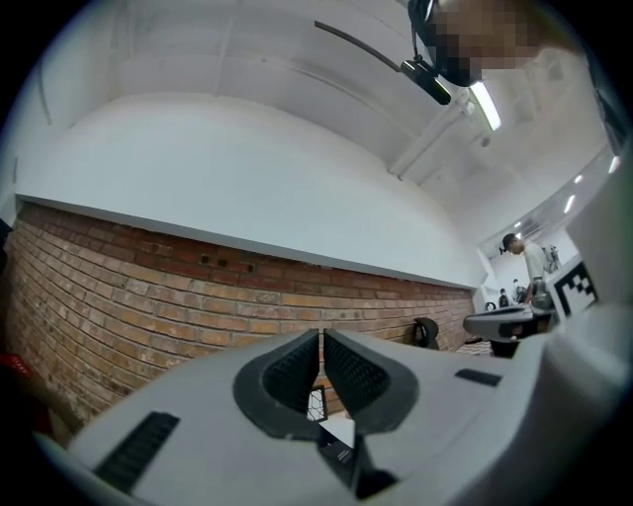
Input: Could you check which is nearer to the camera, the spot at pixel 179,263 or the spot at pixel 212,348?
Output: The spot at pixel 212,348.
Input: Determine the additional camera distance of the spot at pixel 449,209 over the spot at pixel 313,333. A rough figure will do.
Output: 2181 millimeters.
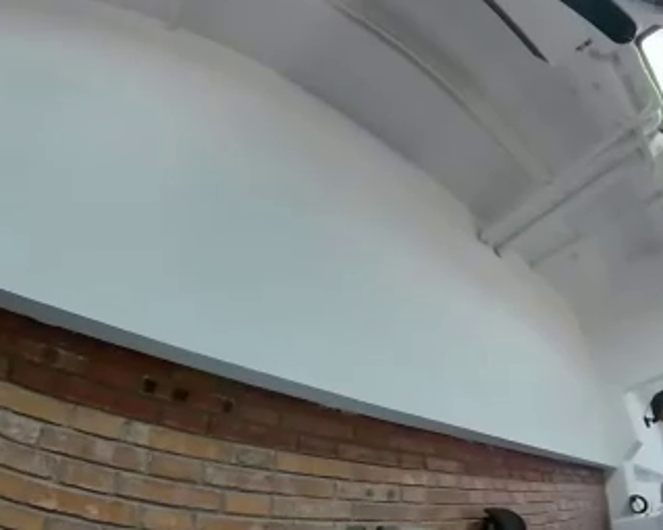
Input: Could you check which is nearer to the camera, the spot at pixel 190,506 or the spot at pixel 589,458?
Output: The spot at pixel 190,506.
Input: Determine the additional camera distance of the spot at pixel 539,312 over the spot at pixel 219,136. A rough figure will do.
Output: 807 millimeters.
